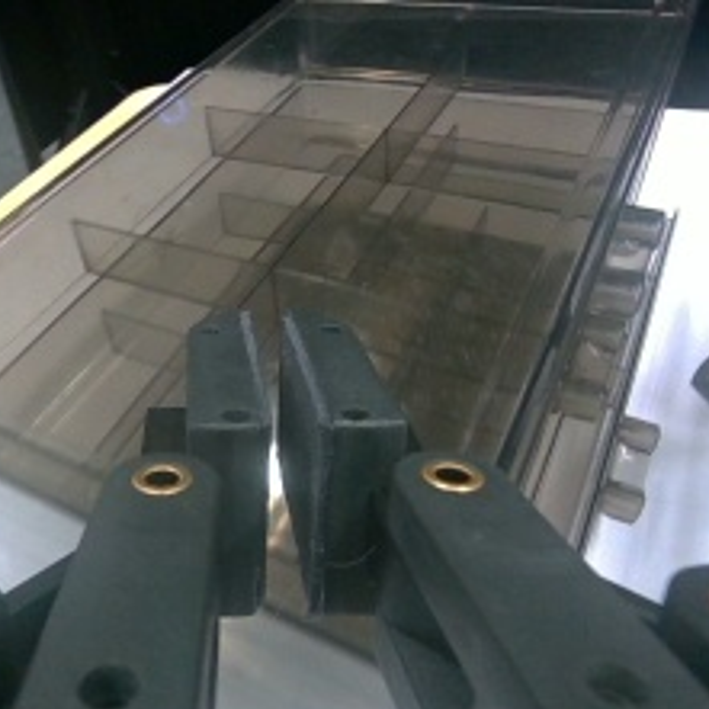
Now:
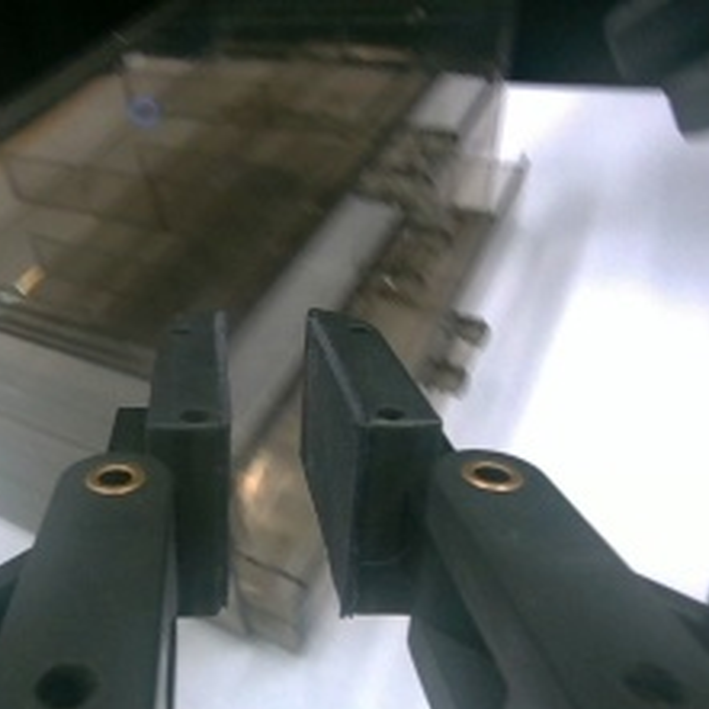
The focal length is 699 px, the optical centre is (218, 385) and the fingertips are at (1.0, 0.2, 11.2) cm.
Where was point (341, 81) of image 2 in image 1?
[462, 120]
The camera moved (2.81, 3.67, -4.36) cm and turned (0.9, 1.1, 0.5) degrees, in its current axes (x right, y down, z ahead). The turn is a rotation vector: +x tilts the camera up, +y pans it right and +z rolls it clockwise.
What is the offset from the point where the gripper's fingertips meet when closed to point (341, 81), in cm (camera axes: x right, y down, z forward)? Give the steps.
Match in image 1: (462, 120)
Lens distortion: small
With the camera's turn undone = (462, 120) rotated by (-0.9, -1.1, -0.5) degrees = (443, 132)
Shift in x = 443 - 341 = 102 px
Pixels from centre = 443 - 218 = 225 px
Depth = (focal length * move right - pixels from centre * move ahead) / shift = (699 * 2.81 - 225 * (-4.36)) / 102 = (1964.19 - (-981)) / 102 = 2945.19 / 102 = 28.9 cm
Right of the camera = (x - centre x) * depth / focal length = (341 - 218) * 28.9 / 699 = 5.1 cm
Down from the camera = (y - centre y) * depth / focal length = (81 - 385) * 28.9 / 699 = -12.6 cm
Offset = (right, down, depth) - fingertips = (5.1, -12.6, 28.9) - (1.0, 0.2, 11.2) = (4.1, -12.8, 17.7) cm
Would the fingertips close on that exact spot? no
